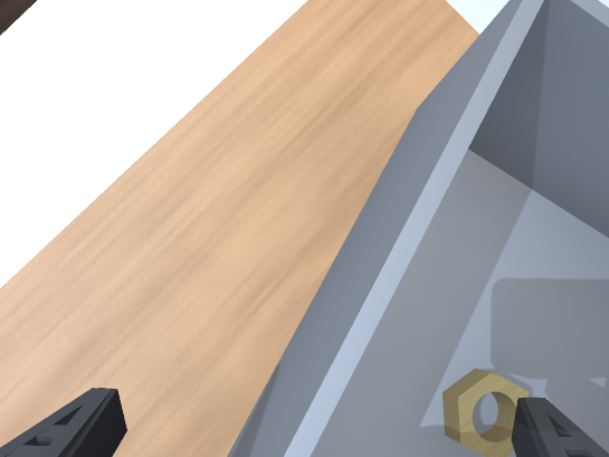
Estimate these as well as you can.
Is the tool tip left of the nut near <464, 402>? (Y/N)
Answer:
Y
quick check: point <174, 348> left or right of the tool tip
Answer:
left
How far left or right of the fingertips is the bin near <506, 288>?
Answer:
right by 6.1 centimetres
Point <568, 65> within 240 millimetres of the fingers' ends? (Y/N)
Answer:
Y
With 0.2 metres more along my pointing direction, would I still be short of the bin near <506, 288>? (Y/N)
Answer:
N
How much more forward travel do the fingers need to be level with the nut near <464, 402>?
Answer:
approximately 5.8 centimetres
